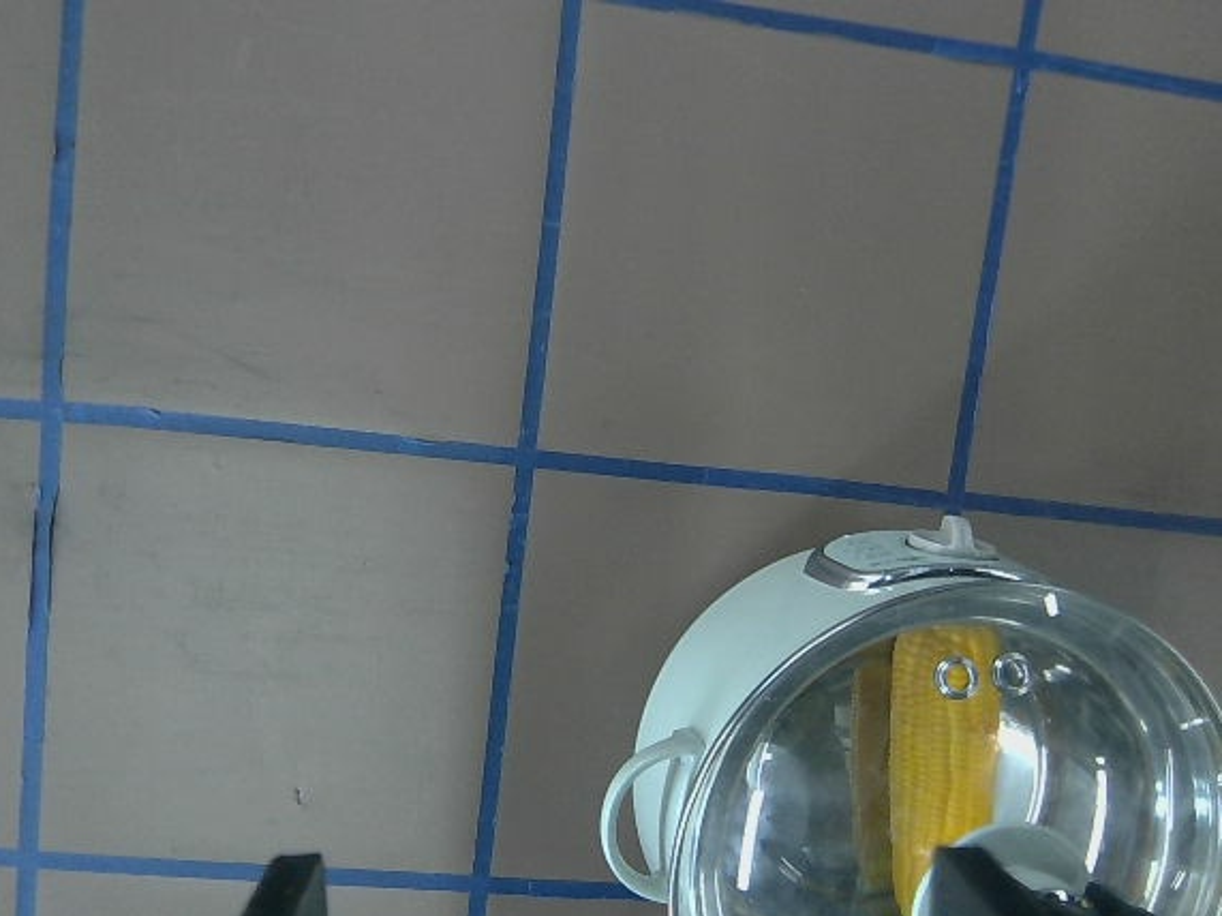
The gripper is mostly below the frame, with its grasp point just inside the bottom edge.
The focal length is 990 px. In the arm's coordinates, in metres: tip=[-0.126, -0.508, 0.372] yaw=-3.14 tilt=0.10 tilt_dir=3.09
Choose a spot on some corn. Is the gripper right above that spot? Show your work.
Corn: at (944, 739)
Going straight down, the gripper lands at: (500, 548)
Gap right in the image ~ 0.205 m
Gap up in the image ~ -0.084 m
Image right, in the arm's axes = (cos(yaw), sin(yaw)) = (cos(-3.14), sin(-3.14)) = (-1.000, -0.002)
Image up, in the arm's axes = (-sin(yaw), cos(yaw)) = (0.002, -1.000)
Move = gap right * image right + gap up * image up = 0.205 * (-1.000, -0.002) + (-0.084) * (0.002, -1.000) = (-0.205, 0.084) m
Target = tip + move = (-0.126, -0.508) + (-0.205, 0.084) = (-0.331, -0.424) m
Distance to move = sqrt((-0.205)**2 + 0.084**2) = 0.222 m
Lined up (within 0.02 m)? 0.222 >= 0.02, so no
